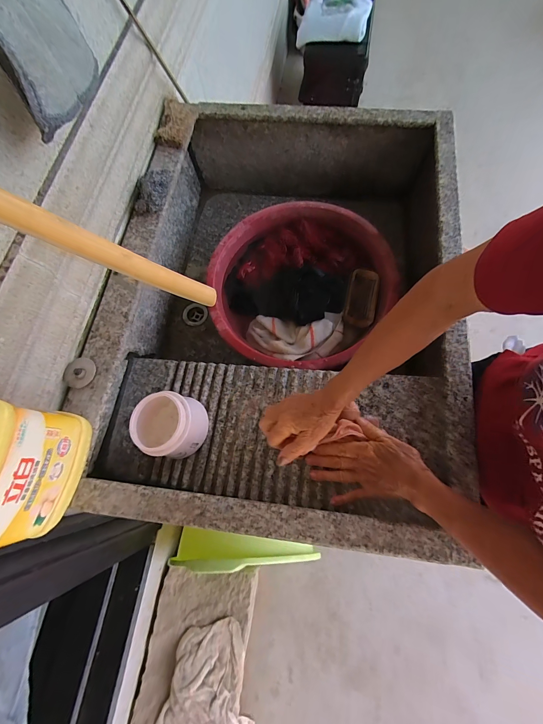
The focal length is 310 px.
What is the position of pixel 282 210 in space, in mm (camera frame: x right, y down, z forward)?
(28, -329, 656)

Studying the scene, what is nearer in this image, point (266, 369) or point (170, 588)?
point (266, 369)

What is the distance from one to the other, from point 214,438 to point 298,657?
0.928 metres

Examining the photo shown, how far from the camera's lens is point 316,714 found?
0.949 m

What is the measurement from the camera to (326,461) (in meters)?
0.452

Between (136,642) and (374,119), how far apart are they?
1.406 m

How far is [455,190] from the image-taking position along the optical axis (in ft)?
1.727

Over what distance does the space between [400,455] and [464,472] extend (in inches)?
3.30

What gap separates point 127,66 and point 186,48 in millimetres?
248

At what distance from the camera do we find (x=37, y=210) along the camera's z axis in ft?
0.728

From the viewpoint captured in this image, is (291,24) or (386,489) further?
(291,24)

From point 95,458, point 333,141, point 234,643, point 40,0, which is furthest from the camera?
point 234,643

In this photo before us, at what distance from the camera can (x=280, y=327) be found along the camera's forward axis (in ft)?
2.038

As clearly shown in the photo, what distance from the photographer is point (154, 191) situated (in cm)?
55.9

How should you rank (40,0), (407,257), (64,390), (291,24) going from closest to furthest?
(40,0) < (64,390) < (407,257) < (291,24)

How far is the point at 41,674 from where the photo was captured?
0.920 m

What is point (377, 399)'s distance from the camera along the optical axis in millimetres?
473

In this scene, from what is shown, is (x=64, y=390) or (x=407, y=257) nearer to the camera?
(x=64, y=390)

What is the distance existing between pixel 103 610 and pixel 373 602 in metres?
0.796

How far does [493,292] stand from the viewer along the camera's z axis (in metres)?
0.261

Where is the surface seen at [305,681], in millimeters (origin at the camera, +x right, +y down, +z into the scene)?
(109, 969, 959)

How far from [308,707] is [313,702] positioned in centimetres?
1.9

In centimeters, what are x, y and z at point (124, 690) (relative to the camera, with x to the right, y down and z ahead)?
(-37.7, 85.0, 84.6)
